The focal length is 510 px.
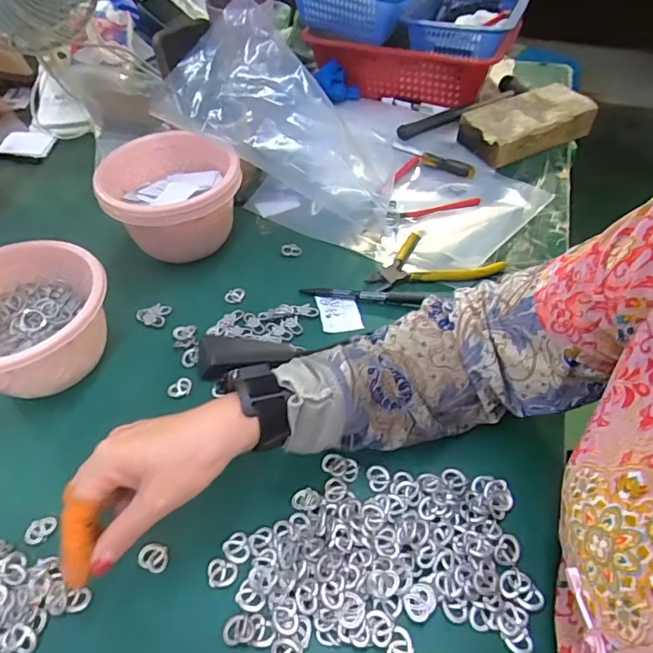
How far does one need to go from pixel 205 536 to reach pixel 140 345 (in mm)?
212

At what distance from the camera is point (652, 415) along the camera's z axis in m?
0.260

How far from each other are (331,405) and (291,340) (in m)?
0.170

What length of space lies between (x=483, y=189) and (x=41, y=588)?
0.626 m

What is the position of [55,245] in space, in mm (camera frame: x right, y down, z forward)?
(-254, -76, 477)

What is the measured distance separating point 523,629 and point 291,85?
1.803 feet

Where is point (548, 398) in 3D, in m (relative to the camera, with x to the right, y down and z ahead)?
(0.164, 0.053, 0.375)

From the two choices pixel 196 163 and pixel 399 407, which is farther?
pixel 196 163

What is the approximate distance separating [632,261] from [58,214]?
662mm

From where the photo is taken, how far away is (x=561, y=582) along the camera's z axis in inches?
13.40

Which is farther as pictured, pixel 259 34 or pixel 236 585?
pixel 259 34

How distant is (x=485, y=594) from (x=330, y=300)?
30.8 cm

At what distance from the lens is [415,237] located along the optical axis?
594 mm

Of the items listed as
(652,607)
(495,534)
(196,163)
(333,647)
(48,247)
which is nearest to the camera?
(652,607)

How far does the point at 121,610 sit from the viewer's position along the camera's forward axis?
0.350m

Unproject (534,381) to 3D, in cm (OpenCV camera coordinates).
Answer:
(14.9, 4.0, 36.6)

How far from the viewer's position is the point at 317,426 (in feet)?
1.151

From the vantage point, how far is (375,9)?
0.717 meters

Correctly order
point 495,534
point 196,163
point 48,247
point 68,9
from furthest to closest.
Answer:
1. point 68,9
2. point 196,163
3. point 48,247
4. point 495,534

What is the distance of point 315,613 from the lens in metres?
0.341

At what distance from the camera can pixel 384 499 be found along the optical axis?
0.392 metres

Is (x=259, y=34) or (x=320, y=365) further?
(x=259, y=34)

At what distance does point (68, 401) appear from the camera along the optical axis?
0.469 meters
